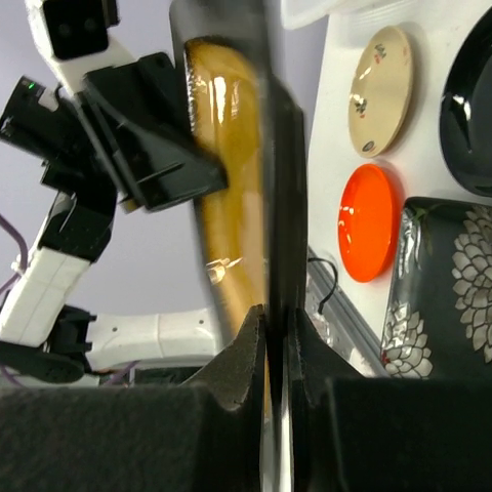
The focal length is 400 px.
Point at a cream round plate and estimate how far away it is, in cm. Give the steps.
Location: (381, 87)
Opposite edges: (368, 156), (394, 27)
Size in the image = sqrt((394 - 368)**2 + (156 - 27)**2) = 132 px
True size ~ 14.9 cm
Depth = focal length * true size / size in the image = 400 * 14.9 / 132 = 45.2 cm
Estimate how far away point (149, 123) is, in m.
0.261
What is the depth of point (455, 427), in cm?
3.2
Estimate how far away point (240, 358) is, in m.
0.091
